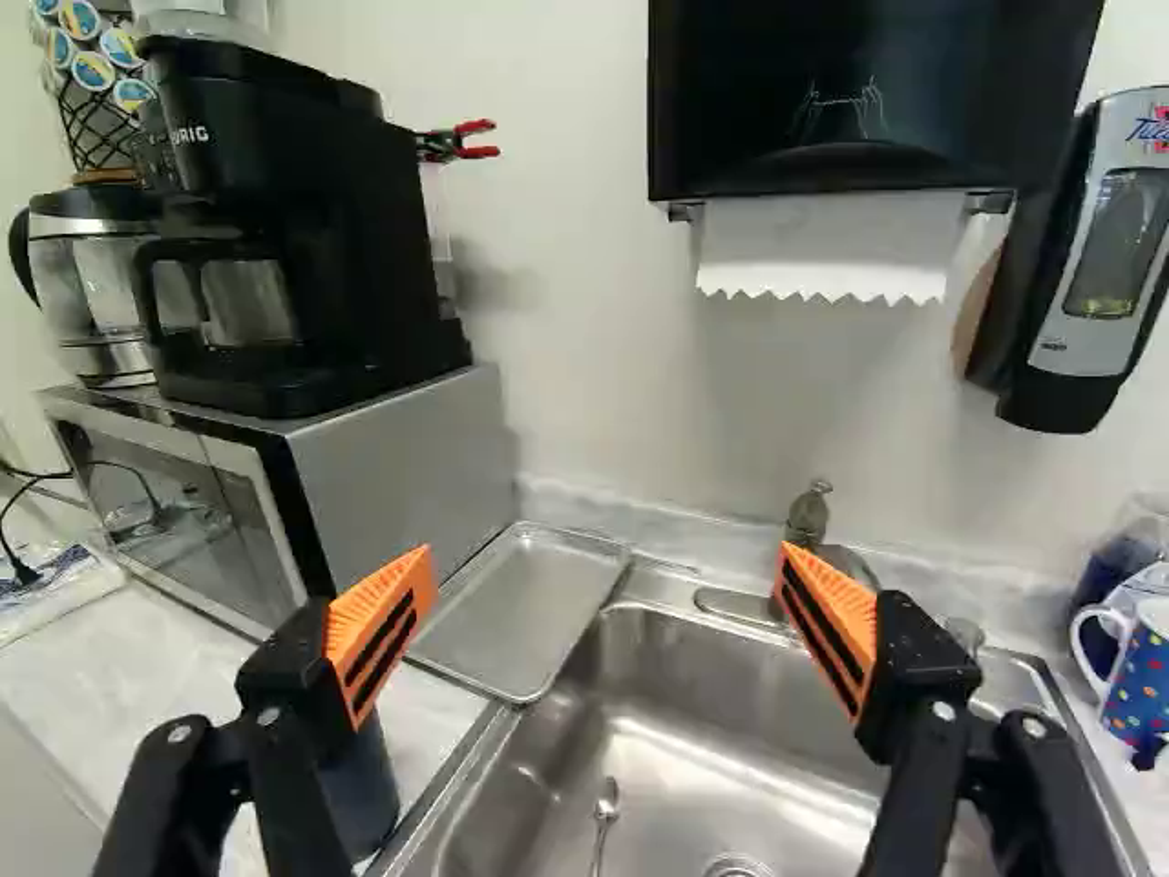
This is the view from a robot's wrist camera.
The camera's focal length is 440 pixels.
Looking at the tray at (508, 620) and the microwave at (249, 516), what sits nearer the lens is the microwave.
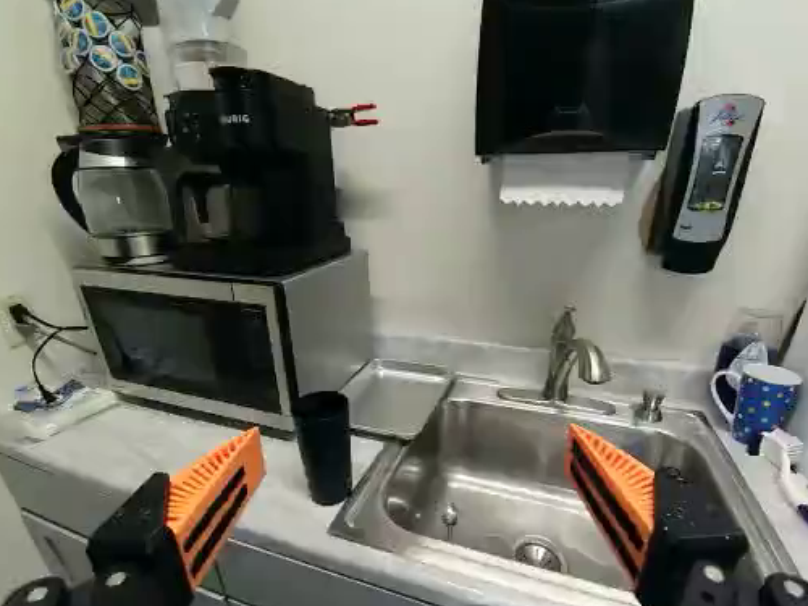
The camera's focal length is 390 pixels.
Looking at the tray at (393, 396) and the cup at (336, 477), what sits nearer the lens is the cup.
